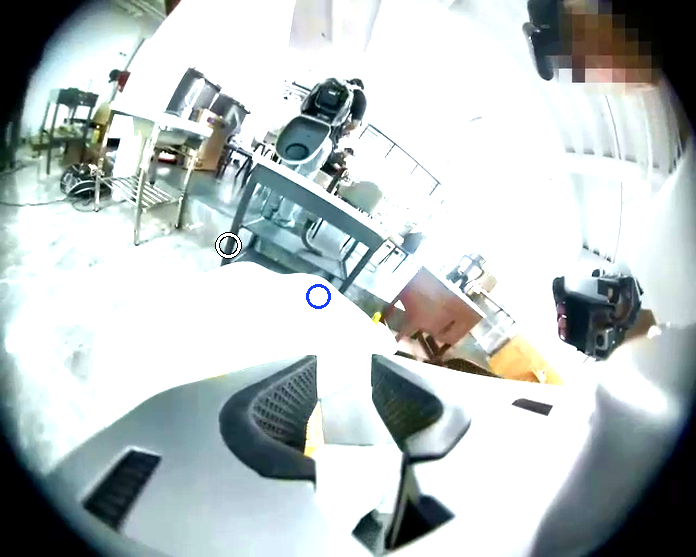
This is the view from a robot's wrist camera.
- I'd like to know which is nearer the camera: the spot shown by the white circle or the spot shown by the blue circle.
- the spot shown by the blue circle
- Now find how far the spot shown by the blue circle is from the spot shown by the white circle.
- 0.61m
